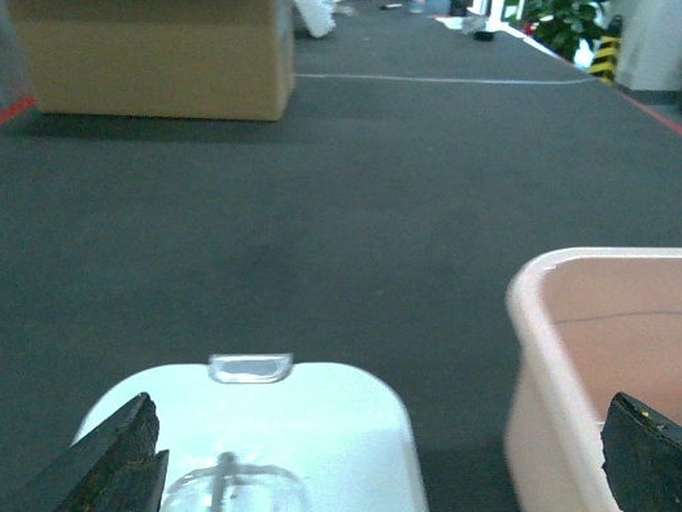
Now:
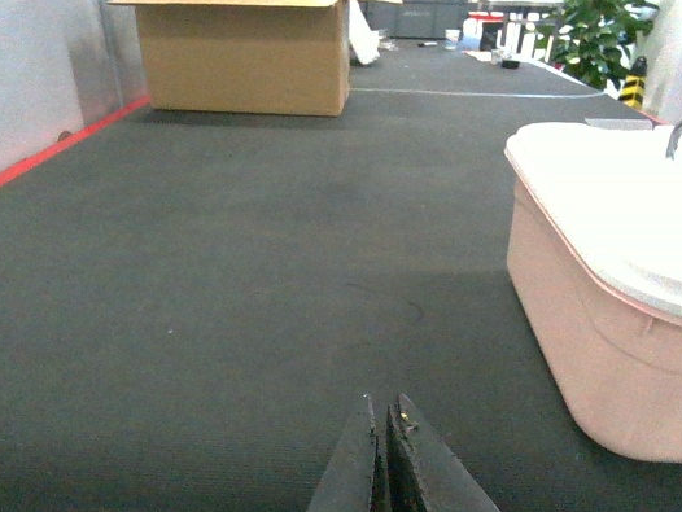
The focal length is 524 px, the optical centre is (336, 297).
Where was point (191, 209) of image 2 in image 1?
[45, 309]
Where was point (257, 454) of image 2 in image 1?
out of view
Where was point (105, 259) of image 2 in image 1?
out of view
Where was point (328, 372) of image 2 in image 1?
out of view
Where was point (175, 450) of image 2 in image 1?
out of view
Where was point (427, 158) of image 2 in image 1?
[386, 194]
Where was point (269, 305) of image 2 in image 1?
out of view
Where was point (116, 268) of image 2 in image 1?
out of view
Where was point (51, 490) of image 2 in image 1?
out of view
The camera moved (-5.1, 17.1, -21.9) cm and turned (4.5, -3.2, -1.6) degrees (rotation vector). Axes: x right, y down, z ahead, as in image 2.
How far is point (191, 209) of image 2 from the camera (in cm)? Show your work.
In image 1: (45, 309)
Lens distortion: small
Without the rotation = (45, 309) rotated by (-4.5, 3.2, 1.6) degrees = (80, 342)
Parallax in y = 342 - 209 = 133 px
Pixels from centre = 342 - 297 = 45 px
Depth = (focal length * move down - pixels from centre * move ahead) / parallax = (524 * 17.1 - 45 * (-21.9)) / 133 = (8960.4 - (-985.5)) / 133 = 9945.9 / 133 = 74.8 cm
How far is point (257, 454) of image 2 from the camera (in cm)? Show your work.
In image 1: out of view, so can't triangulate
Depth ~ 37.4 cm
